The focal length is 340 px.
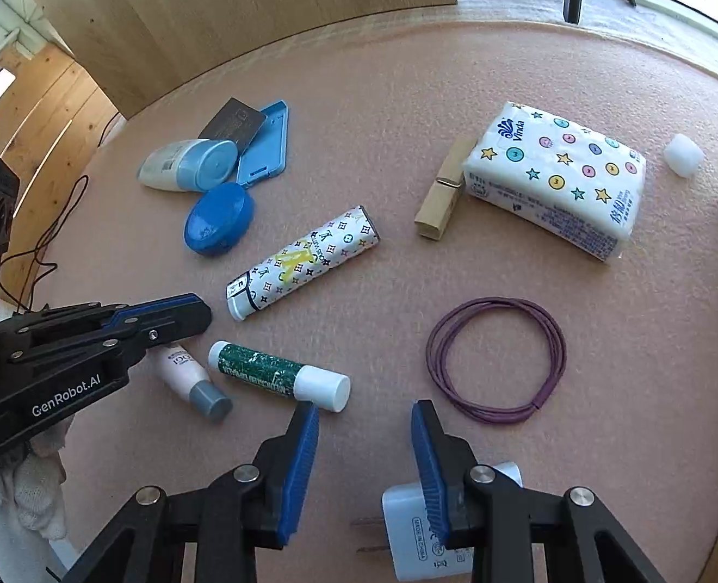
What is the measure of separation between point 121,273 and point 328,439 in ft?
0.747

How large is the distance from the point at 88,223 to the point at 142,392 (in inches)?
11.36

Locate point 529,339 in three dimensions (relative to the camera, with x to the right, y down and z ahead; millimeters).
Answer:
(65, 17, 116)

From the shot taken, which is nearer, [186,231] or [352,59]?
[186,231]

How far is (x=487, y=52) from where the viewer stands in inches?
7.41

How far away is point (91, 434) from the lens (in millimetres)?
185

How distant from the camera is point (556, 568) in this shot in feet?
0.148

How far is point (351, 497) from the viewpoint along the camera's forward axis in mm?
115

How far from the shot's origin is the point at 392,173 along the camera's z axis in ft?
0.549

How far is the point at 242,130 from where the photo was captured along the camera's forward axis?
22.0 cm

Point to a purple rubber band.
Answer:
(496, 301)

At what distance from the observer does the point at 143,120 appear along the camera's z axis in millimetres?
386

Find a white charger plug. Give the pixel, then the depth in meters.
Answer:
[417,534], 0.083 meters

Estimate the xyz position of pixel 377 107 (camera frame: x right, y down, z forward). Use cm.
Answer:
(1.1, -12.0, 19.4)

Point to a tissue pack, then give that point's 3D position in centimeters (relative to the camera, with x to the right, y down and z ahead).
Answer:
[553, 181], at (7.3, -4.4, 10.7)

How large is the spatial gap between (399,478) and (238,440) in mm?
78

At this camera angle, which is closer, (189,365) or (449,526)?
(449,526)

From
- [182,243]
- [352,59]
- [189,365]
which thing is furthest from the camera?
[352,59]

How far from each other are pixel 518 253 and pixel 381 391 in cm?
8.1

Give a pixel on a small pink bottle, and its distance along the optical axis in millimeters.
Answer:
(194, 379), 147 millimeters

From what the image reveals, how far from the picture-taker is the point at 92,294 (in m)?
0.245
